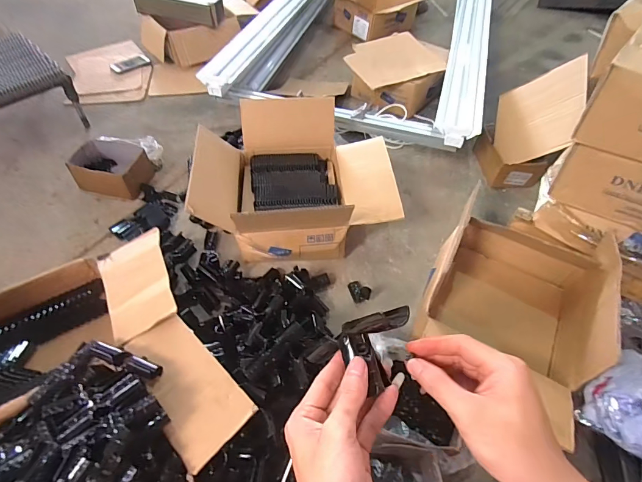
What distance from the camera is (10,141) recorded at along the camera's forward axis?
1.227m

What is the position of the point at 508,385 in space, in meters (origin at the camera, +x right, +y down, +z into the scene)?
(0.143, 0.111, 0.290)

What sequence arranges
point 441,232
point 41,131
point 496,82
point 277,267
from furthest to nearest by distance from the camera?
point 496,82, point 41,131, point 441,232, point 277,267

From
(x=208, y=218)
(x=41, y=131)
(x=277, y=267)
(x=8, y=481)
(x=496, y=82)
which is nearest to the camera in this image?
(x=8, y=481)

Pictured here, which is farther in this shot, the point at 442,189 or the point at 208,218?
the point at 442,189

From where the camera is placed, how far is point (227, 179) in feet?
3.056

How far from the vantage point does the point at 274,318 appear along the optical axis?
0.775m

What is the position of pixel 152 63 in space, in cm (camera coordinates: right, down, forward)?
(-72.4, -76.0, 154.8)

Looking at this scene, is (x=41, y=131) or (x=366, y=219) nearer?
(x=366, y=219)

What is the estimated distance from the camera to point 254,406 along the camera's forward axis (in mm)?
632

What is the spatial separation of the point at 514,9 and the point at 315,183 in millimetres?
1730

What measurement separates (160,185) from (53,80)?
507mm

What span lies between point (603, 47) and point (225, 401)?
1062 millimetres

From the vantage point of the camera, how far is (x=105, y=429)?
0.531 m

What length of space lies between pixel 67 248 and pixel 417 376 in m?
1.035

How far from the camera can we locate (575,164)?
2.338 feet

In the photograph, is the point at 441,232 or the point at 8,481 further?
the point at 441,232

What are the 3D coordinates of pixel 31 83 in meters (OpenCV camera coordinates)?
(-0.919, -0.499, 1.130)

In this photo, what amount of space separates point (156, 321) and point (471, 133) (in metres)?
0.923

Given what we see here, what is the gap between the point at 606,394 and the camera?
2.349ft

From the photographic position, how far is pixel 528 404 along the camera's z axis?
281 millimetres

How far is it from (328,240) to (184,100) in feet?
2.980

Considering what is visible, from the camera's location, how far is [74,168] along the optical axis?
1034mm
